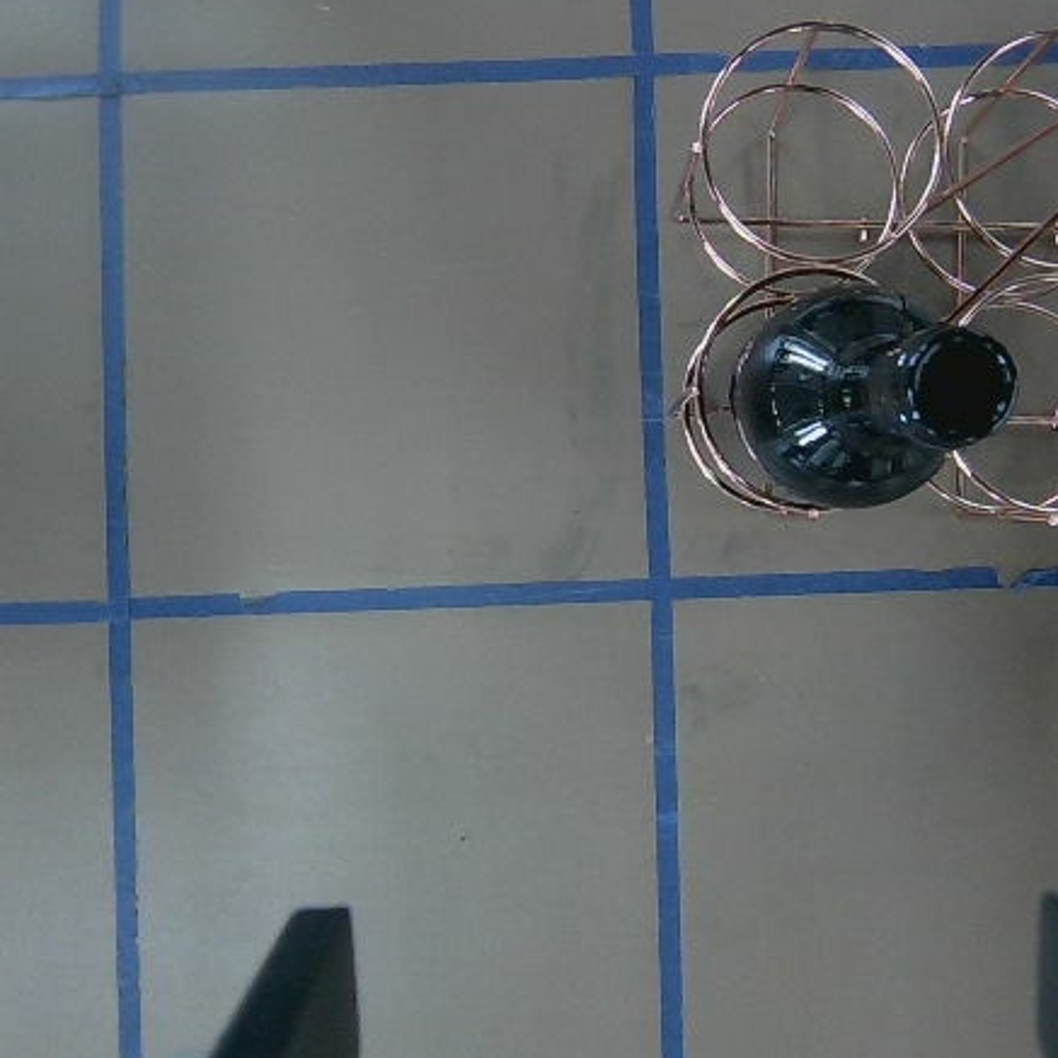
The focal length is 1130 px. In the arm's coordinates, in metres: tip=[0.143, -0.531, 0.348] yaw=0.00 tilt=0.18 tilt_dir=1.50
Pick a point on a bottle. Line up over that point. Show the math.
Bottle: pixel (855, 391)
Going straight down, the gripper lands at: (627, 693)
Error right in the image ≈ 0.060 m
Error up in the image ≈ 0.100 m
Image right, in the arm's axes = (cos(yaw), sin(yaw)) = (cos(0.00), sin(0.00)) = (1.000, 0.000)
Image up, in the arm's axes = (-sin(yaw), cos(yaw)) = (0.000, 1.000)
Move = error right · image right + error up · image up = 0.060 · (1.000, 0.000) + 0.100 · (0.000, 1.000) = (0.060, 0.100) m
Target = tip + move = (0.143, -0.531) + (0.060, 0.100) = (0.203, -0.431) m
Length of the move = √(0.060² + 0.100²) = 0.117 m
Lined up before moving (within 0.02 m)? 0.117 ≥ 0.02, so no
